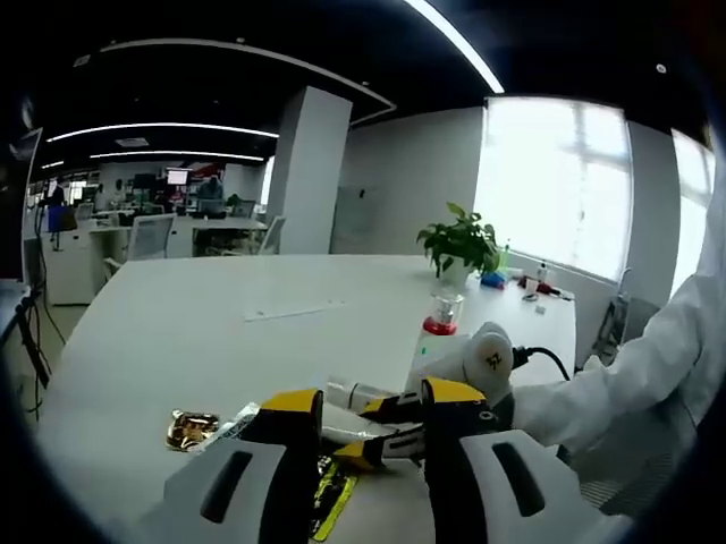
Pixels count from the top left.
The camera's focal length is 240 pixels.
Operator: Which would the camera see as farther away: the red-collared bottle at 441,325 or pixel 336,111?
(A) the red-collared bottle at 441,325
(B) pixel 336,111
Robot: (B) pixel 336,111
Operator: whether pixel 481,107 is farther from the viewer than pixel 379,201
(A) Yes
(B) No
Robot: (B) No
Operator: How much is the distance from the red-collared bottle at 441,325 to pixel 371,181?
(A) 6.25 m
(B) 10.99 m
(C) 3.55 m
(D) 19.32 m
Robot: (C) 3.55 m
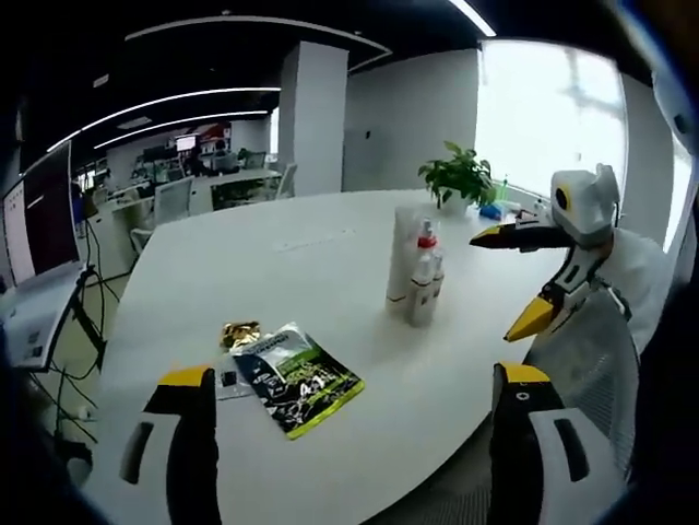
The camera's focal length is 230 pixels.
Operator: Which would the camera see as farther away: the white table at 328,245 or pixel 202,162?
(A) the white table at 328,245
(B) pixel 202,162
Robot: (B) pixel 202,162
Operator: whether pixel 440,152 is farther from the viewer than pixel 333,160
(A) No
(B) Yes
Robot: (A) No
Operator: How much is the distance from the white table at 328,245 to pixel 333,160?
(A) 2.76 m
(B) 5.26 m
Robot: (A) 2.76 m
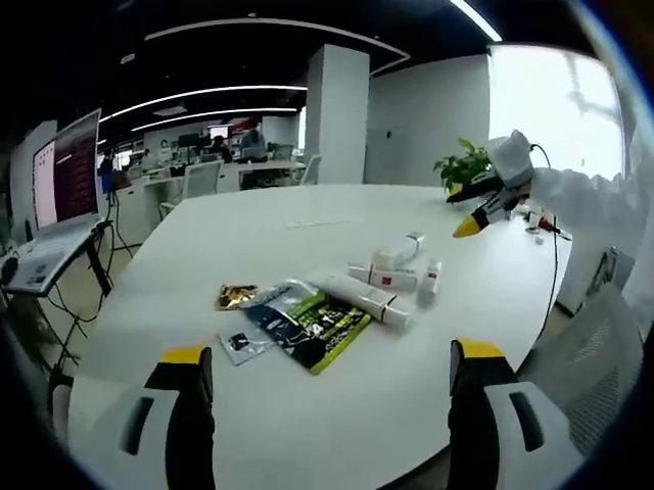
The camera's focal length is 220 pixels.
Operator: Which would the camera see as farther away: pixel 323,121 or the white tube at 368,298?
(A) pixel 323,121
(B) the white tube at 368,298
Robot: (A) pixel 323,121
Operator: whether the gold foil packet at 235,296 is farther from the viewer than the small dark packet at 243,343
(A) Yes
(B) No
Robot: (A) Yes
Operator: How much is the distance from the gold foil packet at 235,296 to the white tube at 368,298?
(A) 0.14 m
(B) 0.21 m
(C) 0.32 m
Robot: (B) 0.21 m
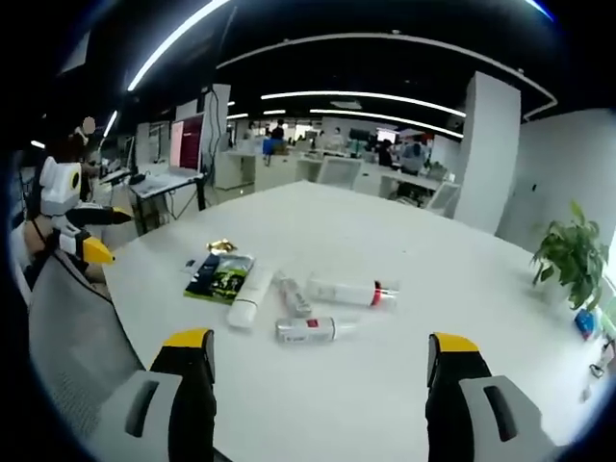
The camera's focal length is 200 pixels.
Operator: Which would the camera see as farther away: the small tube at 313,329 or the red-banded bottle at 351,291?
(A) the small tube
(B) the red-banded bottle
Robot: (B) the red-banded bottle
Operator: whether pixel 460,184 is farther from the viewer than pixel 299,322
(A) Yes
(B) No
Robot: (A) Yes
Operator: How much is the distance from the small tube at 313,329 to the long tube at 248,295?
(A) 0.12 m
(B) 0.23 m
(C) 0.84 m
(D) 0.44 m
Robot: (A) 0.12 m
